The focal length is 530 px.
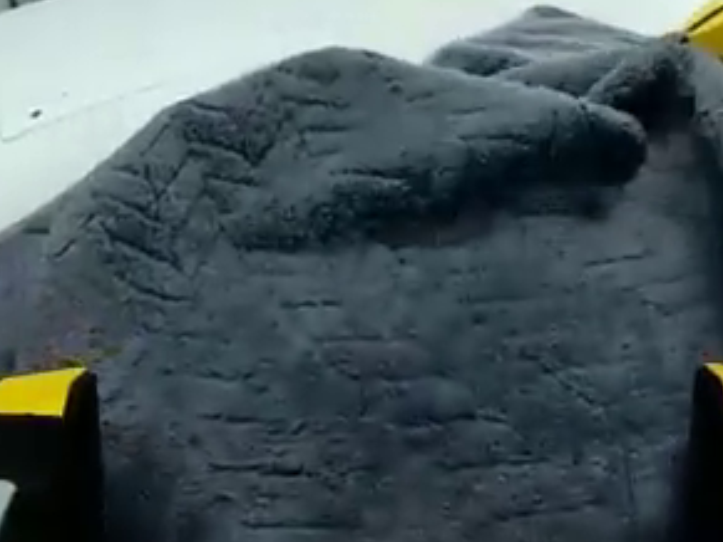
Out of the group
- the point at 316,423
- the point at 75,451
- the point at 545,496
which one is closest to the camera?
the point at 75,451

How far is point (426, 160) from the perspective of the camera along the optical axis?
0.637 feet

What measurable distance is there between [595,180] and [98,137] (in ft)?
0.892

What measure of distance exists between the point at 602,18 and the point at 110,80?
478 millimetres

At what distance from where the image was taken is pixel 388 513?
11.9 cm

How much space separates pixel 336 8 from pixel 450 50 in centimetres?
19.2

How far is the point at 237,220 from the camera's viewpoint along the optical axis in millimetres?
198

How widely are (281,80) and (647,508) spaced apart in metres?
0.213

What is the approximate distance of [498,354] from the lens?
15.2 cm

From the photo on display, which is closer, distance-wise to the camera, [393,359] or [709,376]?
[709,376]

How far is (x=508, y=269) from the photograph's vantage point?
176 millimetres

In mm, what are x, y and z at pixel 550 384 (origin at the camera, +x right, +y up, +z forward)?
(53, -34, 142)

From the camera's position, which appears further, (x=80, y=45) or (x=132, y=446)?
(x=80, y=45)

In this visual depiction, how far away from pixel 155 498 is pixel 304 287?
0.286ft

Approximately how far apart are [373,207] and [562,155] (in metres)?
0.076

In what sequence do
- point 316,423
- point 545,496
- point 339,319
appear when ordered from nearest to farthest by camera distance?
point 545,496 → point 316,423 → point 339,319

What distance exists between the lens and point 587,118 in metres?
0.185

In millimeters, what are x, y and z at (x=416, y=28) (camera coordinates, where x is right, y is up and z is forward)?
(47, 209, 421)

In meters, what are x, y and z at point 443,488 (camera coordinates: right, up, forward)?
(0.019, -0.055, 0.123)

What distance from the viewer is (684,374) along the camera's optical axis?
136 mm

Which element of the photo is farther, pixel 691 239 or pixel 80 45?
pixel 80 45

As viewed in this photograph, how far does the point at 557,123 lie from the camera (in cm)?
18.7

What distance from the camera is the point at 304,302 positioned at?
17.3 centimetres
